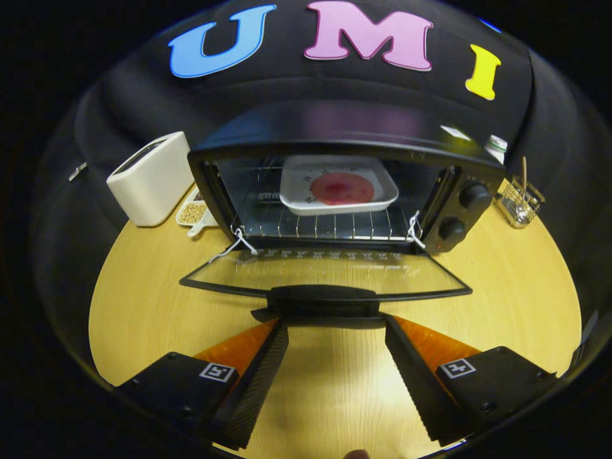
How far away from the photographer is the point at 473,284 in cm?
23.1

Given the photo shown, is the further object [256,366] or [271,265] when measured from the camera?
[271,265]

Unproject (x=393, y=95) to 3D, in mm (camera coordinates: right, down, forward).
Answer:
(233, -461, 457)

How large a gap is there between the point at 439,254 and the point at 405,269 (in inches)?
2.83

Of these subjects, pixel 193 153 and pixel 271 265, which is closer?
pixel 193 153

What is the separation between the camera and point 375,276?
0.873 feet

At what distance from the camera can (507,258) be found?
242 mm

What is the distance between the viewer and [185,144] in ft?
1.306

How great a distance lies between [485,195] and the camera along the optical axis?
0.156 meters

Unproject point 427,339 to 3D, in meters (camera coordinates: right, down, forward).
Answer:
(0.069, 0.075, 0.092)

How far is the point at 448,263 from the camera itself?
265mm

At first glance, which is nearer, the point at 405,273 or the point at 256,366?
the point at 256,366

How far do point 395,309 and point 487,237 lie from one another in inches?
9.92

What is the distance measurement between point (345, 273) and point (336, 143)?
193 millimetres

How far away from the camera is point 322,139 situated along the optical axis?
15.6 cm

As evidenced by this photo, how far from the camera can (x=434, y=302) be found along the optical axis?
227 millimetres

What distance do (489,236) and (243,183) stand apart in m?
0.436

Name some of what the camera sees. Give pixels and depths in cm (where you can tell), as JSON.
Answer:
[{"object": "wooden table", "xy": [499, 286], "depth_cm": 21.4}, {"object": "white tray", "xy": [306, 190], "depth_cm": 28.0}, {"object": "wire holder", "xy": [518, 202]}, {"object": "white strings", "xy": [239, 234]}, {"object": "door handle", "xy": [322, 298]}]
